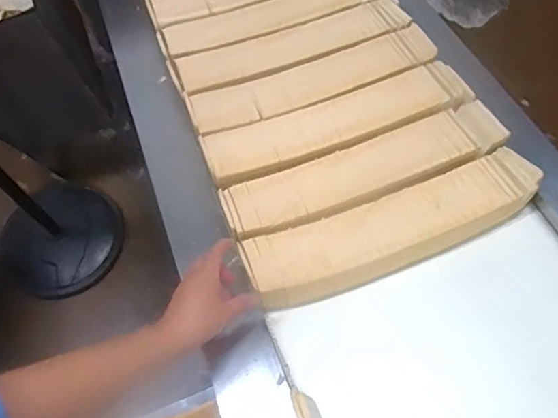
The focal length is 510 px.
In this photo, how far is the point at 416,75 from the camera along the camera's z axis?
759 millimetres

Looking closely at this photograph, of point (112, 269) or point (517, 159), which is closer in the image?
point (517, 159)

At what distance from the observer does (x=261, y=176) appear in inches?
26.58

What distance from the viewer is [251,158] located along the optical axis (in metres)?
0.689

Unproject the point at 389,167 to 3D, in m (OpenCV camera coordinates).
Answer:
(0.143, -0.053, 0.658)

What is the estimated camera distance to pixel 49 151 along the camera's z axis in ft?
5.633

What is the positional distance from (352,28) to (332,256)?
1.373 feet

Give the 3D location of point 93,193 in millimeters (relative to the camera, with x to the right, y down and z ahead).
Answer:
(-642, -55, 1770)

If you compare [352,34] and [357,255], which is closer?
[357,255]

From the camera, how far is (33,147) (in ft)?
5.458

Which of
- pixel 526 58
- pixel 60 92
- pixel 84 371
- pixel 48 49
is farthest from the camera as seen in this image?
pixel 526 58

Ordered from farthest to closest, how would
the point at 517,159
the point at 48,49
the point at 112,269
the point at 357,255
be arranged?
1. the point at 112,269
2. the point at 48,49
3. the point at 517,159
4. the point at 357,255

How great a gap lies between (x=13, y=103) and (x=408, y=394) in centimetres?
132.2

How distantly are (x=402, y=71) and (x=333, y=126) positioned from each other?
0.490ft

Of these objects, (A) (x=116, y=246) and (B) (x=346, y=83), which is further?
(A) (x=116, y=246)

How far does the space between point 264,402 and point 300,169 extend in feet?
0.968

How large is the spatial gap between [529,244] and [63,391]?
573 millimetres

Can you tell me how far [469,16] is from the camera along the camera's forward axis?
87.56 inches

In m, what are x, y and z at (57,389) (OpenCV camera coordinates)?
(-0.174, 0.142, 0.401)

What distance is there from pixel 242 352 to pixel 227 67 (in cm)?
43.9

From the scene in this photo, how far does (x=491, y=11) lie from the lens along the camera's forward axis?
2201 mm

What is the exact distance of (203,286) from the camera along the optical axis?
0.521 m

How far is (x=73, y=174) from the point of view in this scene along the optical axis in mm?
1791
